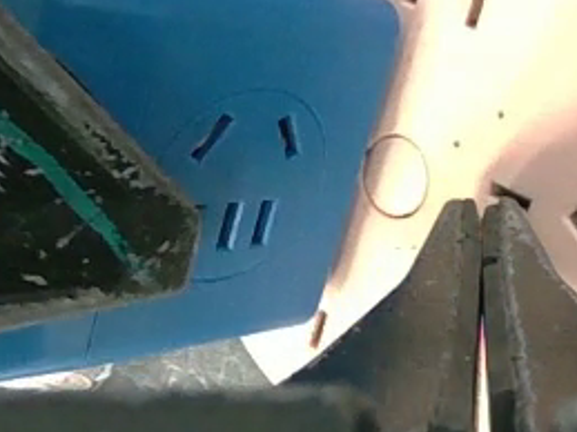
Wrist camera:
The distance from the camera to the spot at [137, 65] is 5.0 in.
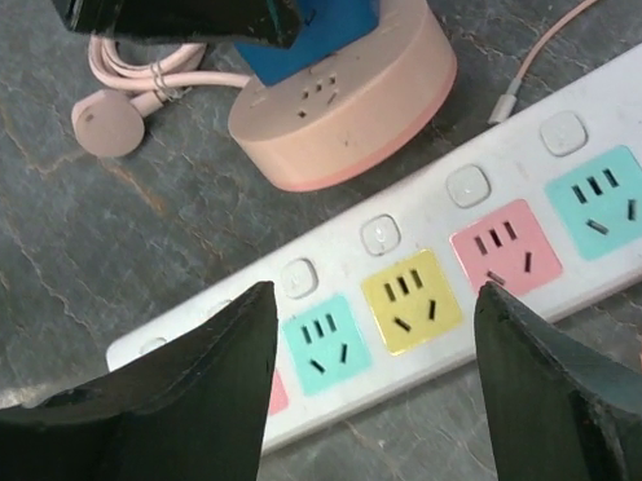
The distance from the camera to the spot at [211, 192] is 12.5 in.
